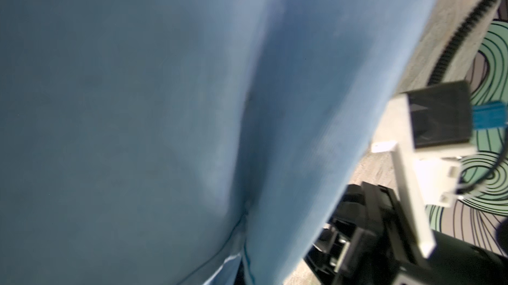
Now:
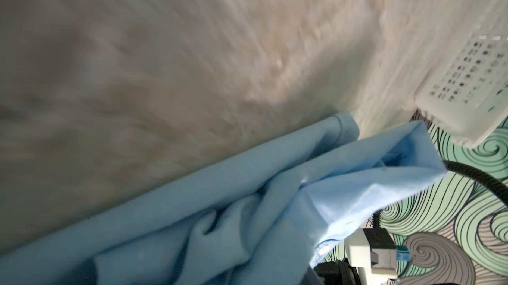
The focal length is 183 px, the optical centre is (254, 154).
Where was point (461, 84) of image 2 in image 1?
out of view
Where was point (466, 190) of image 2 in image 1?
out of view
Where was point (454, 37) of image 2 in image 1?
out of view
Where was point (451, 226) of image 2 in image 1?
out of view
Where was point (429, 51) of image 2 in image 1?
out of view
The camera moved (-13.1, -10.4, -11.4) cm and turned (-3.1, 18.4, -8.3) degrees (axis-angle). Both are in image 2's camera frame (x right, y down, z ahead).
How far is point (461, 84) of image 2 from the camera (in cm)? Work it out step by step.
In image 1: out of view, so can't triangulate
Depth ≈ 28.5 cm
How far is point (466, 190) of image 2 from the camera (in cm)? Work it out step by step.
In image 1: out of view, so can't triangulate
Depth ≈ 51.0 cm
